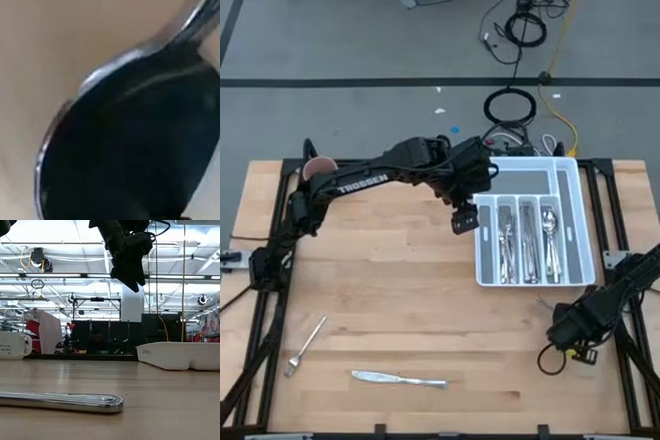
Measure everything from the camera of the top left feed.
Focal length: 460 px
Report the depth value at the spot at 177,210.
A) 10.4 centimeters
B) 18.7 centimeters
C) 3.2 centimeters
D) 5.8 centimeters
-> A) 10.4 centimeters
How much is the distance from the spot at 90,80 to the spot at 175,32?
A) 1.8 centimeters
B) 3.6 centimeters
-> A) 1.8 centimeters
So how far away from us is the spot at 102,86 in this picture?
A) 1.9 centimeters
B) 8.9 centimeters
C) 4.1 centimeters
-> B) 8.9 centimeters
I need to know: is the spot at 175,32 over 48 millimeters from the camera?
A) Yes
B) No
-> A) Yes
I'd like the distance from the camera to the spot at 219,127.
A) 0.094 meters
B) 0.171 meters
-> A) 0.094 meters
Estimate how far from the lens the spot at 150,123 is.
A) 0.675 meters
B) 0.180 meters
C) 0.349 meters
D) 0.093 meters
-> D) 0.093 meters
